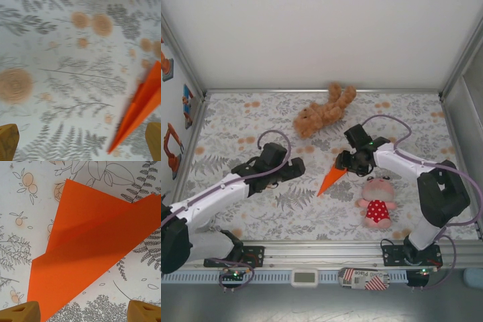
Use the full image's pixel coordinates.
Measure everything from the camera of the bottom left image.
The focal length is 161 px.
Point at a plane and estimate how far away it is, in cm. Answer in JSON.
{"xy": [94, 251], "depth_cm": 12.3}
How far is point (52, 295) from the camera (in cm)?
14.7
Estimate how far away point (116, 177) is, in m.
0.126
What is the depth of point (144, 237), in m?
0.114
